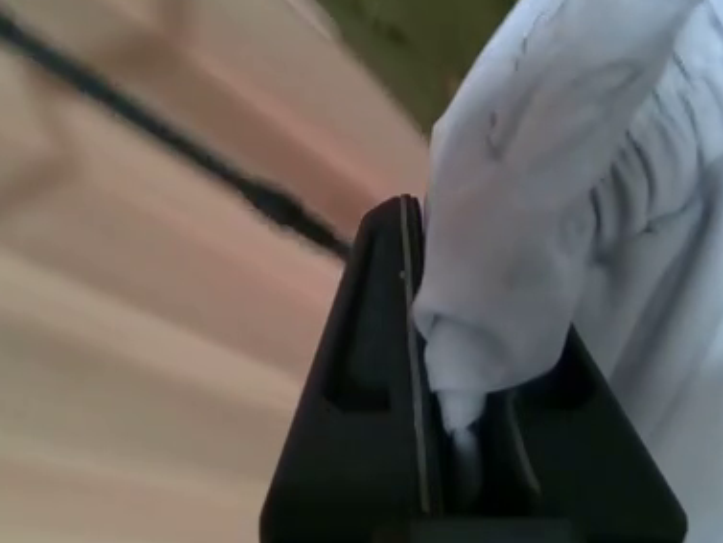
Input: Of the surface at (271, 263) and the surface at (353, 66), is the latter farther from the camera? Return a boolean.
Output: False
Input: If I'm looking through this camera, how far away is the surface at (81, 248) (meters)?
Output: Around 0.674 m
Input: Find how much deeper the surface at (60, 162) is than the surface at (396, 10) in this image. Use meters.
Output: Around 0.088 m
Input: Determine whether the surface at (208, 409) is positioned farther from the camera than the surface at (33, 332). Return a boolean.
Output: True
